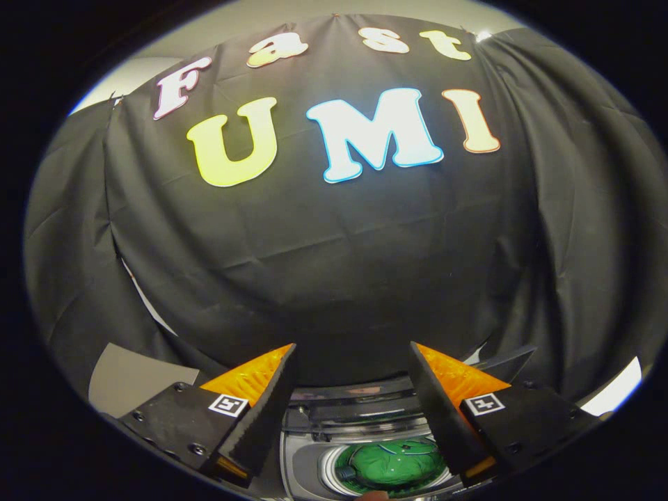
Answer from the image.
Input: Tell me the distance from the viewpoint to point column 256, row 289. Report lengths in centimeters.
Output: 76.0 centimetres.
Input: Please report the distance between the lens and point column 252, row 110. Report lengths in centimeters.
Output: Approximately 57.4 centimetres.
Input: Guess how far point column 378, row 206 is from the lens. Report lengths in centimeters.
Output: It's about 66.3 centimetres away.
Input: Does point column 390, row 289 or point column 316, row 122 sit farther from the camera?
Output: Point column 390, row 289 lies farther out.
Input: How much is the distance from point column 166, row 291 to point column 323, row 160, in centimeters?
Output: About 81.3 centimetres, straight-line.
